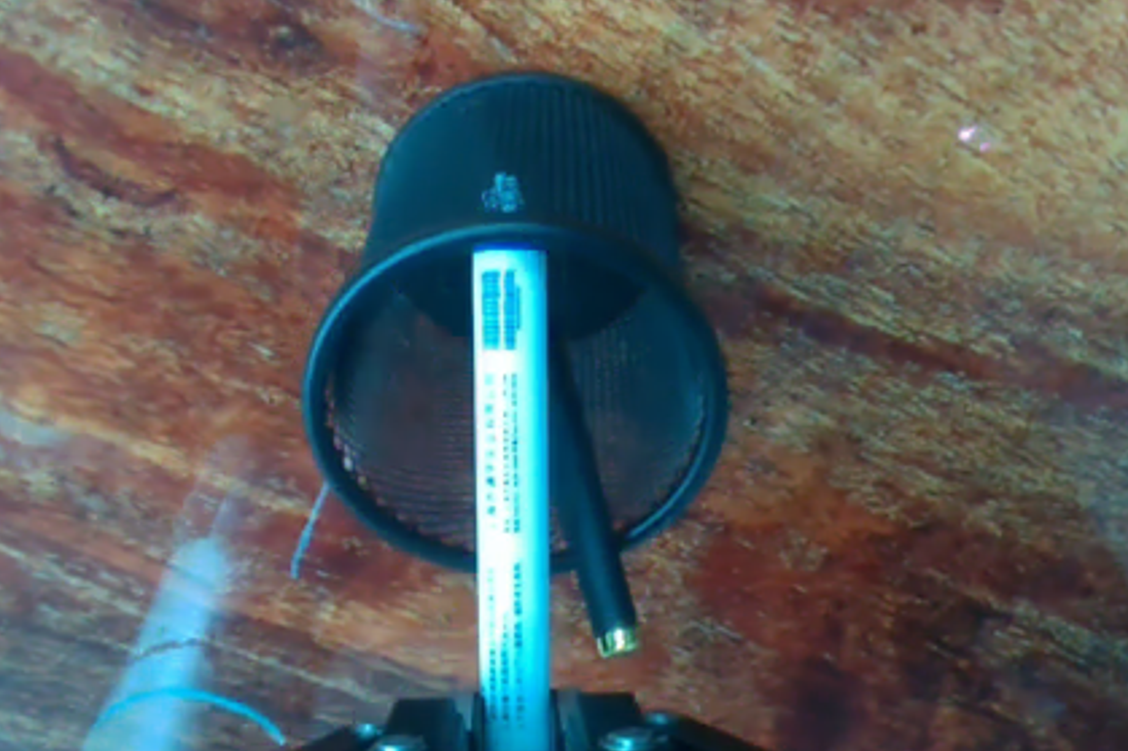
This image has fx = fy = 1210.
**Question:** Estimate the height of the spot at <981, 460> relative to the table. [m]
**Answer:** 0.000 m.

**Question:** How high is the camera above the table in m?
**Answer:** 0.308 m.

